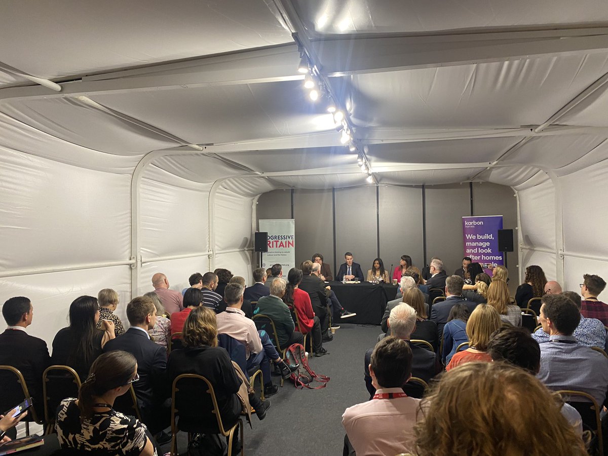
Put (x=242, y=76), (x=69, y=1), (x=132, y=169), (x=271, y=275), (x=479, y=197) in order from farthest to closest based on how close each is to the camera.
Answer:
(x=479, y=197)
(x=271, y=275)
(x=132, y=169)
(x=242, y=76)
(x=69, y=1)

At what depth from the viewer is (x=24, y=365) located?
8.32 ft

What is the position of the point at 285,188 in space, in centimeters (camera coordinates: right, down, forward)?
(-49, -103, 1002)

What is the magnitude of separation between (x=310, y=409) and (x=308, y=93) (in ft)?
9.64

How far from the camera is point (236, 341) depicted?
10.9ft

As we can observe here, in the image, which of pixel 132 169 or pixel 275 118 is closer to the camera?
pixel 275 118

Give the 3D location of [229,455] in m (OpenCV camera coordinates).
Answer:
(-0.49, 1.49, 2.49)

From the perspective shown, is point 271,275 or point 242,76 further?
point 271,275

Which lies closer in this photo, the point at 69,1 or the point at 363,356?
the point at 69,1

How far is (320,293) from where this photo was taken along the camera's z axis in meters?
5.88

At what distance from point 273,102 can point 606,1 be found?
239 cm

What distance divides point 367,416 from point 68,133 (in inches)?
146

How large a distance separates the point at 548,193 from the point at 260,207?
665 centimetres

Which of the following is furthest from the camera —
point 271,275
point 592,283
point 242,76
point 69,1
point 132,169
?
point 271,275

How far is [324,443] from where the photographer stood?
3.04 meters

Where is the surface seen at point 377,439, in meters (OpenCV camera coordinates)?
(0.29, 0.84, 1.50)

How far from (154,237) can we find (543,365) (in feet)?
16.1

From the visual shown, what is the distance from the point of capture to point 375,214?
9703 mm

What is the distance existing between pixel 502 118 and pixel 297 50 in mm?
2604

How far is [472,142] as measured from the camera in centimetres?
513

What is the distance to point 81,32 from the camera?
211 centimetres

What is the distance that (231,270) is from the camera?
8.51 meters

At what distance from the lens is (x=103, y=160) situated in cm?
442
